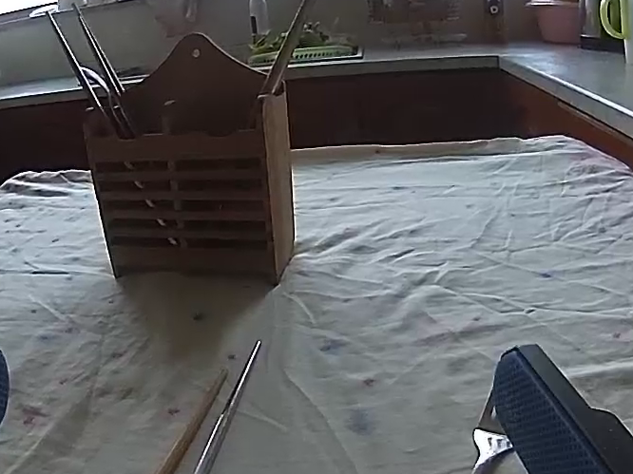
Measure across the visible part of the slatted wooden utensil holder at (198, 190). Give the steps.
Physical size ≈ 19.3 cm
Edges: (185, 273), (195, 33)
Size in pixels = √((195 - 185)² + (273 - 33)²) = 240 px
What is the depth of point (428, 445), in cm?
24.2
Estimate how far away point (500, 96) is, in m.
1.343
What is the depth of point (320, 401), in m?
0.288
